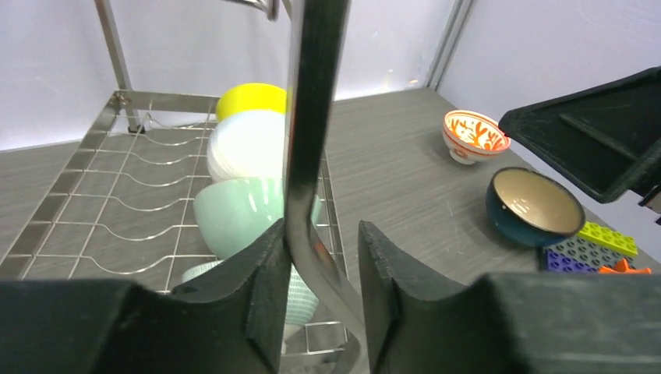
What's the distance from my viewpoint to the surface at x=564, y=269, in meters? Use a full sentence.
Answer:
The camera sees the surface at x=564, y=269 at a depth of 0.424 metres.
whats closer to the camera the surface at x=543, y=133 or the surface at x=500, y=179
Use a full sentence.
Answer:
In this photo, of the surface at x=543, y=133 and the surface at x=500, y=179, the one closer to the camera is the surface at x=543, y=133.
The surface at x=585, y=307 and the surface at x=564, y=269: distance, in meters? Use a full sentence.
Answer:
Between the surface at x=585, y=307 and the surface at x=564, y=269, the distance is 0.486 metres.
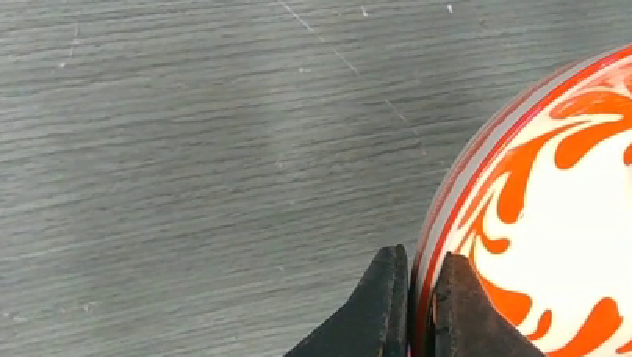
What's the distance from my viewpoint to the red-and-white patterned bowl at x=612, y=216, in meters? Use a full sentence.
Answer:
The camera sees the red-and-white patterned bowl at x=612, y=216 at a depth of 0.160 metres.
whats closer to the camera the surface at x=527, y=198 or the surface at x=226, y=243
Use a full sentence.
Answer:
In this photo, of the surface at x=527, y=198 and the surface at x=226, y=243, the one closer to the camera is the surface at x=527, y=198.
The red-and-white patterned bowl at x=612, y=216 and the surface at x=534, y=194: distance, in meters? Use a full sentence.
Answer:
Between the red-and-white patterned bowl at x=612, y=216 and the surface at x=534, y=194, the distance is 0.022 metres.
